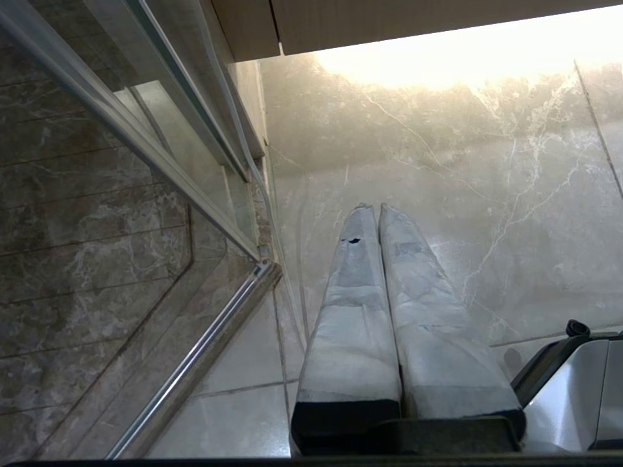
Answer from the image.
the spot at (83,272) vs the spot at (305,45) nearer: the spot at (305,45)
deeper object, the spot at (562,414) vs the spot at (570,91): the spot at (570,91)
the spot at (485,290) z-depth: 54.8 cm
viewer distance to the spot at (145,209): 60.5 cm
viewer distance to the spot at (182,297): 56.4 cm
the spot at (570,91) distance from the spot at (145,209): 64.6 cm
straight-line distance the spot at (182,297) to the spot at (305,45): 34.8 cm
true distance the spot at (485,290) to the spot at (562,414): 24.4 cm
